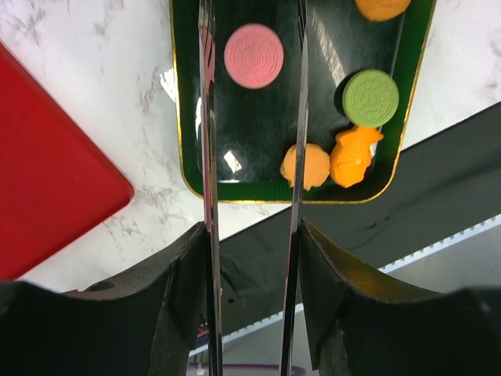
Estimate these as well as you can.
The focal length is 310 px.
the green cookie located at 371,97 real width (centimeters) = 4.6
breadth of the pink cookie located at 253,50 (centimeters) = 4.4
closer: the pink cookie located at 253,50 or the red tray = pink cookie
